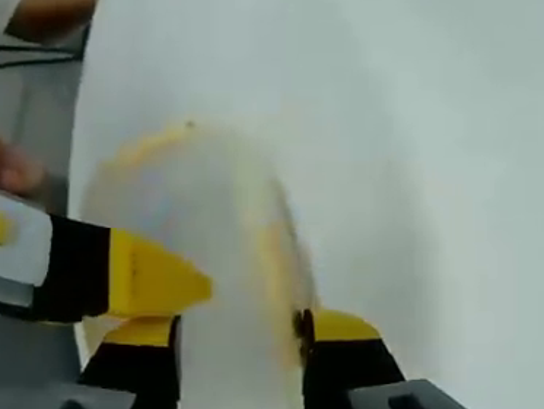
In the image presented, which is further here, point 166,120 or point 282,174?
point 166,120

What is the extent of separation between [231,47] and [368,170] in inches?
6.11

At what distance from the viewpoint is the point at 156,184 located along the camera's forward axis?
0.233 meters

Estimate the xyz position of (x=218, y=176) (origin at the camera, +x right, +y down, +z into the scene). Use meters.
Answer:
(-0.038, -0.020, 0.218)

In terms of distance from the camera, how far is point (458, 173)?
171mm

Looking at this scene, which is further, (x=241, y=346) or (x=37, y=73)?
(x=37, y=73)

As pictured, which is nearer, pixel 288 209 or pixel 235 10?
pixel 288 209

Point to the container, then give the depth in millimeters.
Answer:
(190, 231), 216 millimeters

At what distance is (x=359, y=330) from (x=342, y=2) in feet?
0.801

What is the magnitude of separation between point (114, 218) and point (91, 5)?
0.503 m

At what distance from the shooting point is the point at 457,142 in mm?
173

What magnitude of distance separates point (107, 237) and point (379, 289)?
0.153 m

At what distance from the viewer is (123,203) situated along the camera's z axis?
24.0 cm

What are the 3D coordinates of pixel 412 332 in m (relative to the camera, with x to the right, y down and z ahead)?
(0.086, 0.079, 0.163)

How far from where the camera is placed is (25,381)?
0.605ft

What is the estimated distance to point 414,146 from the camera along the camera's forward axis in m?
0.182

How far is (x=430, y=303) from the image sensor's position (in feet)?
0.535

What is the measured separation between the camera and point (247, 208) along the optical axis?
0.207m
